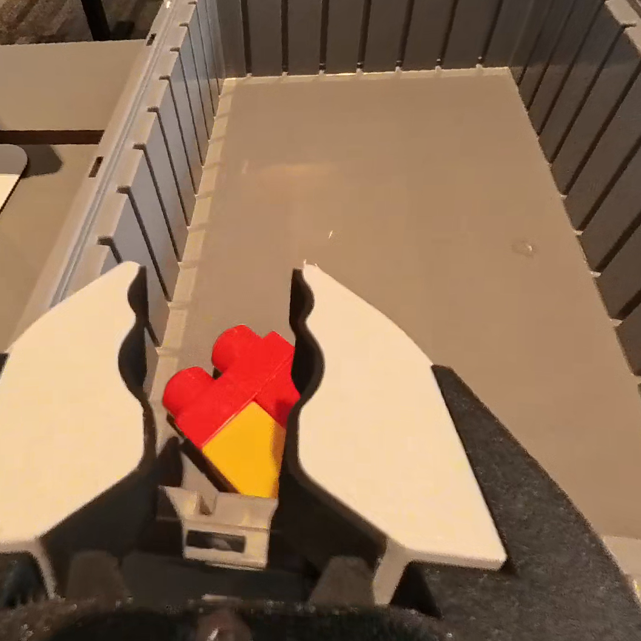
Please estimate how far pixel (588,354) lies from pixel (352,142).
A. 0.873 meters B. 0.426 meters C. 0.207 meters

C

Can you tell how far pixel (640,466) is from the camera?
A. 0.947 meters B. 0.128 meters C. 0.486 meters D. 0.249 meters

D

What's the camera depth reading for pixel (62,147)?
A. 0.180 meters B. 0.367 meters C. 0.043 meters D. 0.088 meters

B

